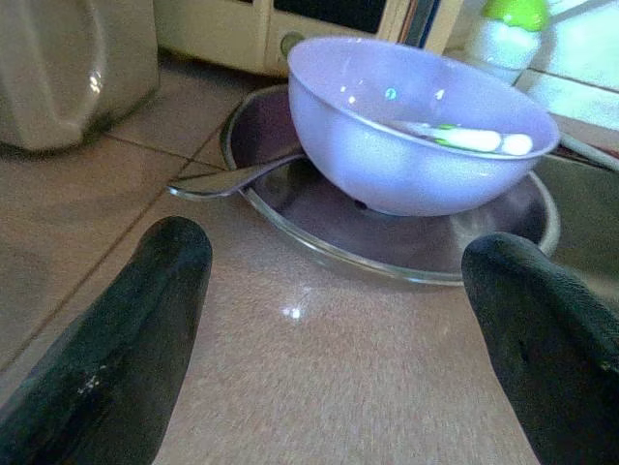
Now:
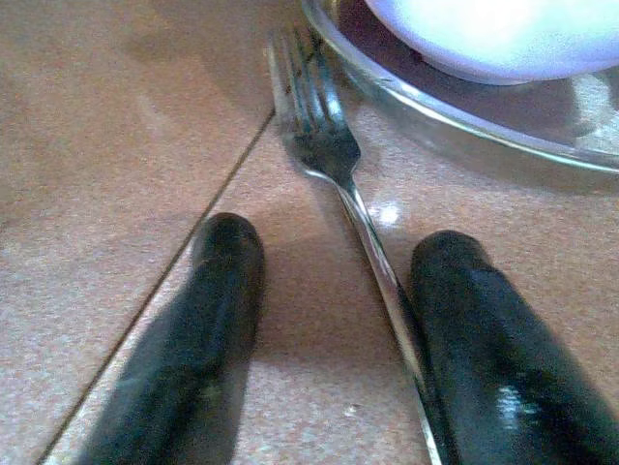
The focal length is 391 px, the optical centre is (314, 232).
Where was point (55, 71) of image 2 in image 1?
out of view
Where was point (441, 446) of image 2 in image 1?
out of view
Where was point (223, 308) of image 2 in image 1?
on the gripper
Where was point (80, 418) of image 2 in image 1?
out of view
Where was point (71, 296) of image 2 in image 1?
out of view
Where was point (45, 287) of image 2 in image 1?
out of view
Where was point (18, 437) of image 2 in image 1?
out of view
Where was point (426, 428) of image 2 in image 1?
out of view
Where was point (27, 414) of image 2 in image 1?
out of view
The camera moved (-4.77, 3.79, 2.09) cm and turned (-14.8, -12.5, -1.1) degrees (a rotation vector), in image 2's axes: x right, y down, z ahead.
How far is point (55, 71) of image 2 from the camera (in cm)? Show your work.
Same point in image 1: out of view, so can't triangulate
Depth ~ 15.0 cm
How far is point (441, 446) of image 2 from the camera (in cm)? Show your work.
Same point in image 1: out of view, so can't triangulate
Depth ~ 8.1 cm
